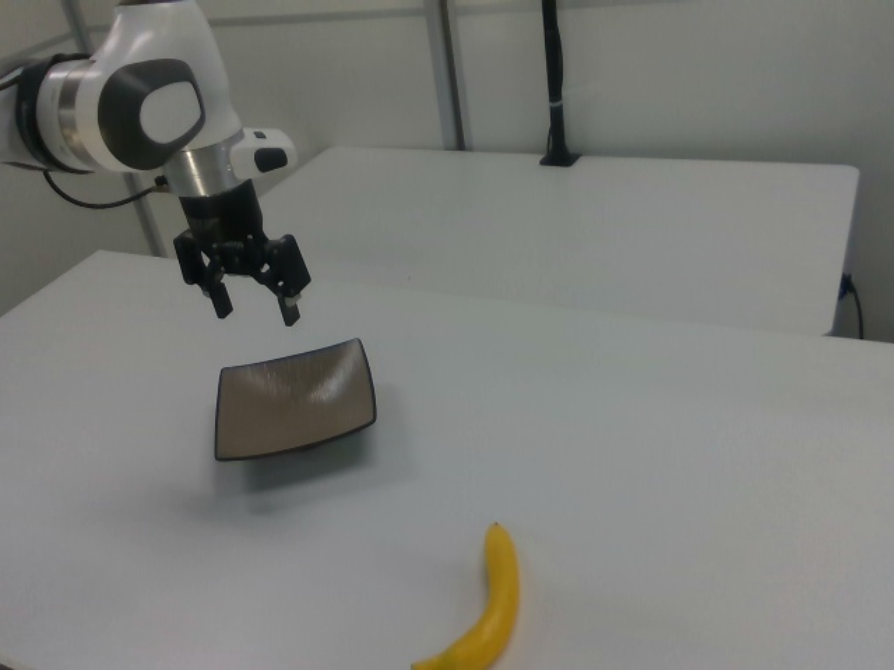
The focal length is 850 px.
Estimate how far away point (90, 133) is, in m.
0.71
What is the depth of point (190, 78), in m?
0.75
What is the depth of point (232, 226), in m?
0.86
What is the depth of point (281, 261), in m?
0.88
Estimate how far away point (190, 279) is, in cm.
95.0
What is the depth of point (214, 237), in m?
0.86
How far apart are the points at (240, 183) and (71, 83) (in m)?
0.20
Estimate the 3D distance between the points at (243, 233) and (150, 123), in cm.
17.6
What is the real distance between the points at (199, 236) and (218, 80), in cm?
16.2
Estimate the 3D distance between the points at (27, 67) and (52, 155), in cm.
8.4
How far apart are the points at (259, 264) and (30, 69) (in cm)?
27.8
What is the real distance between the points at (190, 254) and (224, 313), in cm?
7.9
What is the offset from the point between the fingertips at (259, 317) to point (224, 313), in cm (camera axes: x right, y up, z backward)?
-4.3, 0.5, -1.2
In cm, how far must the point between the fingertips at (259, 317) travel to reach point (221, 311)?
4.6
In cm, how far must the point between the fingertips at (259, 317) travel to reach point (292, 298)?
6.1
